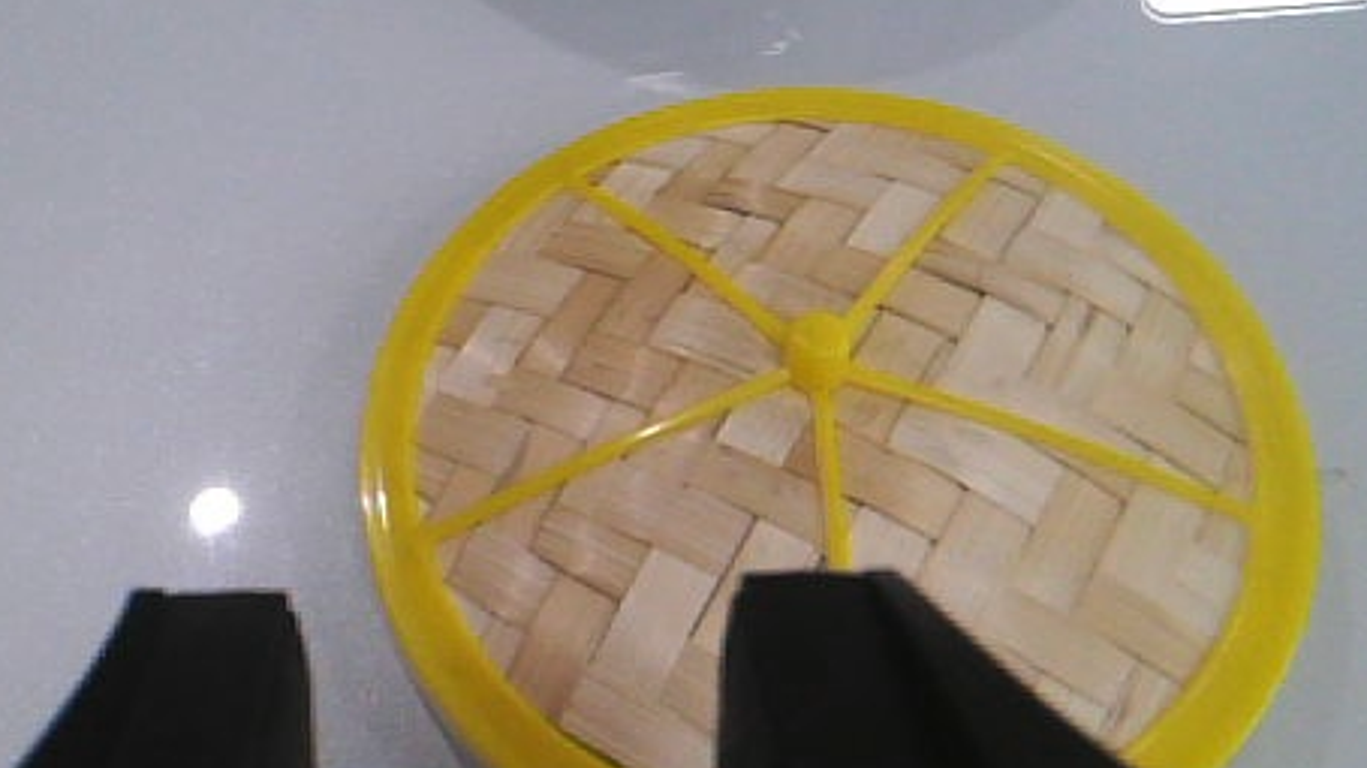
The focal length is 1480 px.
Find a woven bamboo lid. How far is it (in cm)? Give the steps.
Location: (775, 329)
Opposite edges: (379, 584), (1280, 364)
Size in the image = sqrt((1280 - 379)^2 + (584 - 364)^2) = 927 px
Actual size: about 21.8 cm
Depth = focal length * actual size / size in the image = 1480 * 21.8 / 927 = 34.8 cm
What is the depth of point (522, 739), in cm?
31.1
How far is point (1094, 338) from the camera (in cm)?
35.0
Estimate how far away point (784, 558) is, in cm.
31.8
